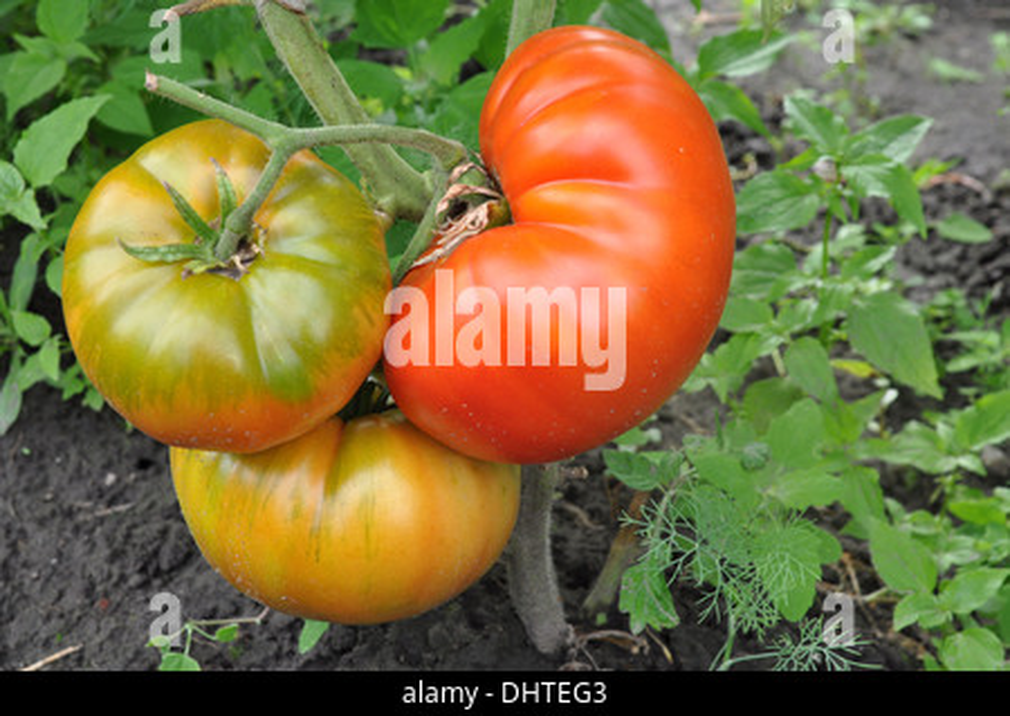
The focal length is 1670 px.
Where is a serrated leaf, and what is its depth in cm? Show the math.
Position in the image: (894, 340)
Opposite edges: (860, 299), (939, 396)
Size in the image = √((939 − 860)² + (396 − 299)²) = 125 px
True size ≈ 4.5 cm
Distance from the camera = focal length × true size / size in the image = 1670 × 4.5 / 125 = 60.1 cm
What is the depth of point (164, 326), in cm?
39.7
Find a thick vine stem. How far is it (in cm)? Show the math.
Position in the image: (537, 564)
Opposite edges: (530, 465), (544, 652)
Size in the image = √((544 − 530)² + (652 − 465)²) = 188 px
True size ≈ 5.8 cm
Distance from the camera = focal length × true size / size in the image = 1670 × 5.8 / 188 = 51.5 cm
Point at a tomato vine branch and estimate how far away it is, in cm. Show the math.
Position in the image: (301, 142)
Opposite edges: (147, 86), (463, 160)
Size in the image = √((463 − 147)² + (160 − 86)²) = 325 px
True size ≈ 7.8 cm
Distance from the camera = focal length × true size / size in the image = 1670 × 7.8 / 325 = 40.1 cm
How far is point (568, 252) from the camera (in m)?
0.400
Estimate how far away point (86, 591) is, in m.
0.579
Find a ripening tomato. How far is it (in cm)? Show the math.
Position in the image: (573, 256)
Opposite edges: (488, 459), (654, 54)
Size in the image = √((654 − 488)² + (459 − 54)²) = 438 px
True size ≈ 10.6 cm
Distance from the camera = focal length × true size / size in the image = 1670 × 10.6 / 438 = 40.4 cm
